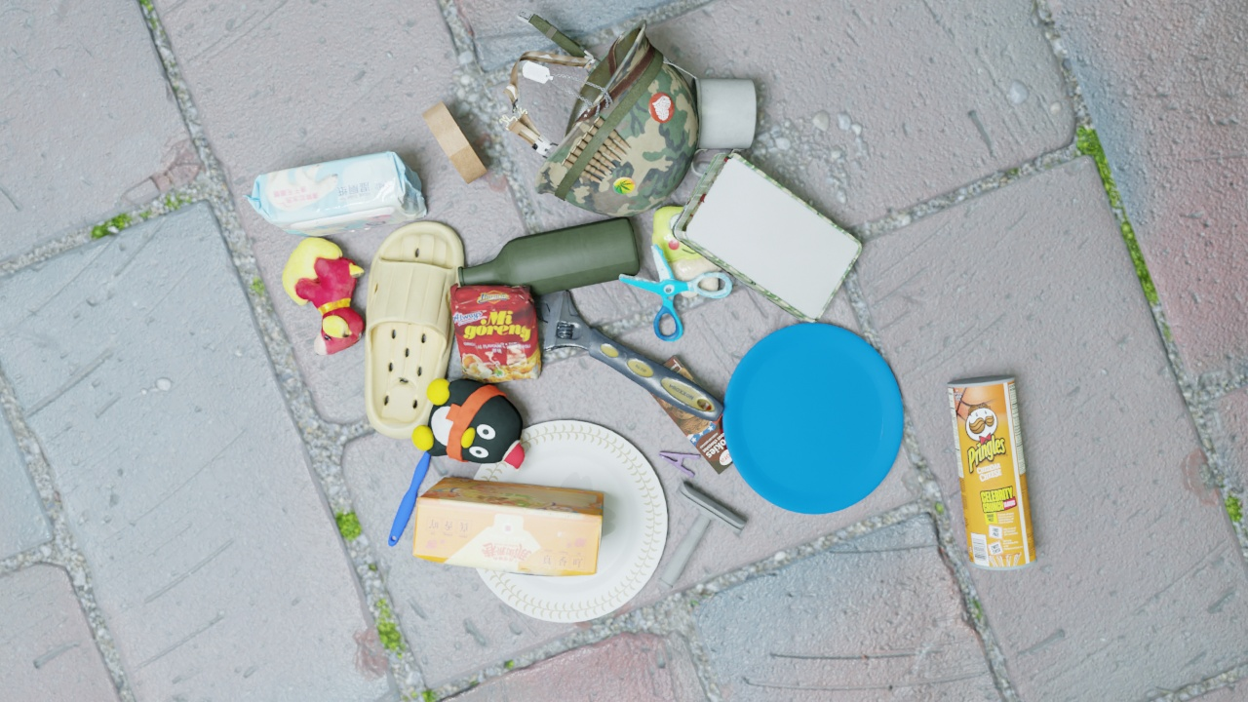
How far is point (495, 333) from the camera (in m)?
1.01
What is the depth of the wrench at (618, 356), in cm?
104.5
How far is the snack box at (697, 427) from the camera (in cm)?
106.5
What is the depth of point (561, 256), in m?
1.00
